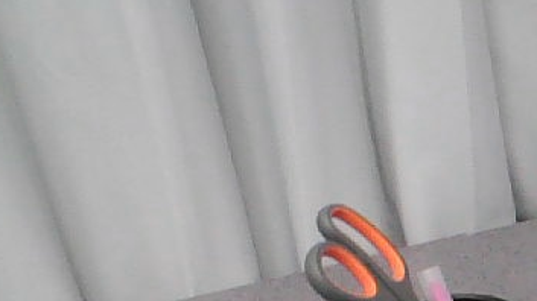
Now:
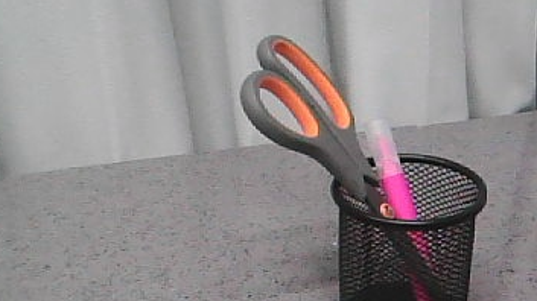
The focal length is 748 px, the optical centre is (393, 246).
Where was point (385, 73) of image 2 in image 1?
[433, 189]
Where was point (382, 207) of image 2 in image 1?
out of view
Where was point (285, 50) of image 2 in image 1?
[342, 215]
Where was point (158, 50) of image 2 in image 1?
[225, 195]
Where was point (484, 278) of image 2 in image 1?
out of view
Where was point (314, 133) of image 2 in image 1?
[373, 291]
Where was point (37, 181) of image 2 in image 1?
out of view
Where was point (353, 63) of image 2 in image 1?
[403, 183]
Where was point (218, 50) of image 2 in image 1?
[278, 187]
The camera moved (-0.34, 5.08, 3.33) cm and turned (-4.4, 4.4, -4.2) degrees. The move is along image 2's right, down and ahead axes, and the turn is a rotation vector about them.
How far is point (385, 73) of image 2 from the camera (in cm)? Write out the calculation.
In image 1: (433, 189)
Lens distortion: small
With the camera's turn undone = (433, 189) rotated by (4.4, -4.4, 4.2) degrees = (382, 132)
Disparity in y = 132 - 73 = 59 px
Pixels from centre = 132 - 246 = -114 px
Depth = (focal length * move down - pixels from centre * move ahead) / disparity = (748 * 5.08 - (-114) * 3.33) / 59 = (3799.84 - (-379.62)) / 59 = 4179.46 / 59 = 70.8 cm
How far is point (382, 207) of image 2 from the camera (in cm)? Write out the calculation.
In image 1: out of view, so can't triangulate
Estimated depth: about 43.1 cm
